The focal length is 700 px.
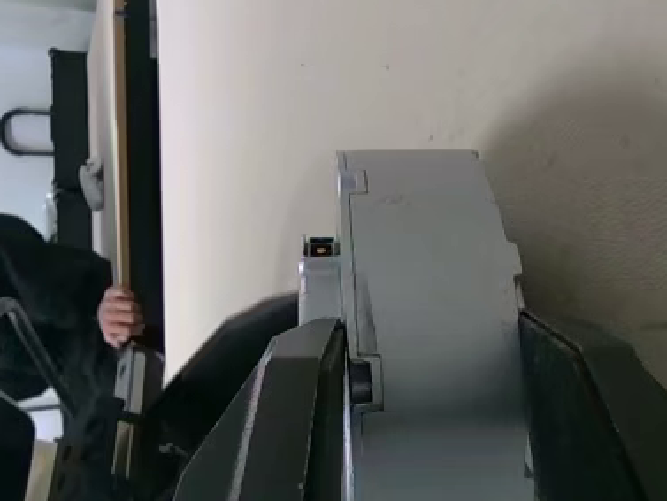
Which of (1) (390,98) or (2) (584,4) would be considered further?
(1) (390,98)

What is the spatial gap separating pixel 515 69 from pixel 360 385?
0.076 metres

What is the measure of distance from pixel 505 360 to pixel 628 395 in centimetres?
2.3

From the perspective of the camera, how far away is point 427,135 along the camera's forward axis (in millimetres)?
170

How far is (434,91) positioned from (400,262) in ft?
0.256

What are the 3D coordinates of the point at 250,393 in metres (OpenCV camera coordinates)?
(-0.009, 0.016, 0.078)

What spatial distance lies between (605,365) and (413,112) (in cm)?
11.1

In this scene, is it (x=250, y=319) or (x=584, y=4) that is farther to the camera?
(x=250, y=319)

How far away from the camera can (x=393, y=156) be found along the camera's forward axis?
115 millimetres

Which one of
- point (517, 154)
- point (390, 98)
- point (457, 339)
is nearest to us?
point (457, 339)

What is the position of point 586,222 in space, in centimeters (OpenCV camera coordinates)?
(4.3, -0.5, 11.9)

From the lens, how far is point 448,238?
10.1cm

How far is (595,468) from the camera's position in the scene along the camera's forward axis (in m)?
0.070

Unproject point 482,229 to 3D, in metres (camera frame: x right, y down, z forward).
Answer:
(0.022, -0.003, 0.101)

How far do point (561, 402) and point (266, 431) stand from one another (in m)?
0.034

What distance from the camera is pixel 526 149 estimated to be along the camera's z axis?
0.436 ft

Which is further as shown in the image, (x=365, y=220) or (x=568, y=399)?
(x=365, y=220)

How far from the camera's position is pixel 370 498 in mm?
95

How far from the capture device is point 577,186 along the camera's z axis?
12.1 cm

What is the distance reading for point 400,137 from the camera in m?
0.183

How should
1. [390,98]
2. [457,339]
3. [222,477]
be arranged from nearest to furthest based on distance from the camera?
[222,477], [457,339], [390,98]

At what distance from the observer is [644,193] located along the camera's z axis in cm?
10.7
